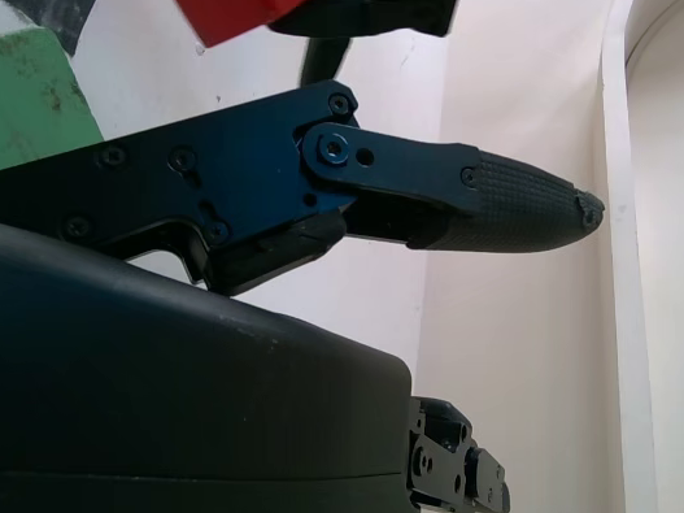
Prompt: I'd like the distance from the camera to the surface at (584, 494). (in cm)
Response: 56.7

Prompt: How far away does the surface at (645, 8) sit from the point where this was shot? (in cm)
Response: 75.1

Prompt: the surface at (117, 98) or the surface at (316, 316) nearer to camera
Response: surface at (117, 98)

